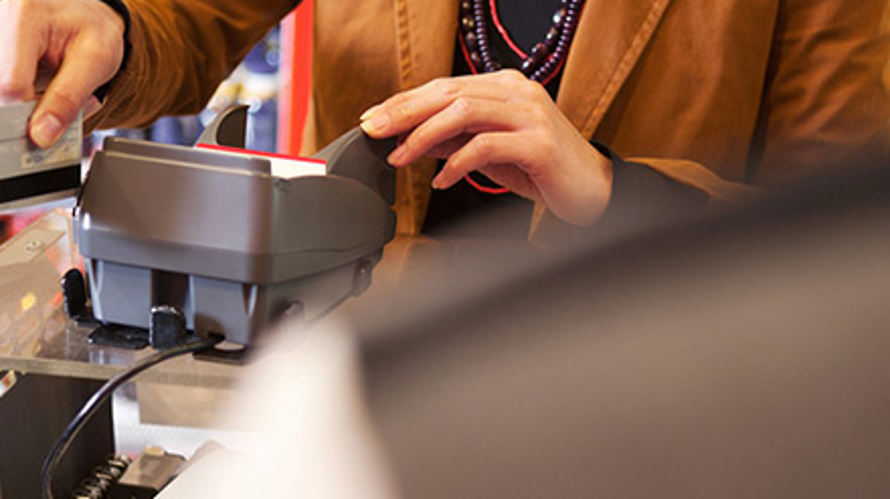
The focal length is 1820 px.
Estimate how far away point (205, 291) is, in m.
0.925
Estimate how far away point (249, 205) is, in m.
0.907
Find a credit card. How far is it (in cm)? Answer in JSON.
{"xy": [25, 162], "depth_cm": 95.1}
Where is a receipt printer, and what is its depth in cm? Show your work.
Position in the image: (229, 233)
Endpoints: (79, 249), (391, 213)
Size in pixels = √((391 - 79)² + (249 - 213)²) = 314 px
Actual size ≈ 16.0 cm
Depth = focal length × actual size / size in pixels = 1820 × 16.0 / 314 = 92.7 cm
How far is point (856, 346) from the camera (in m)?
0.468
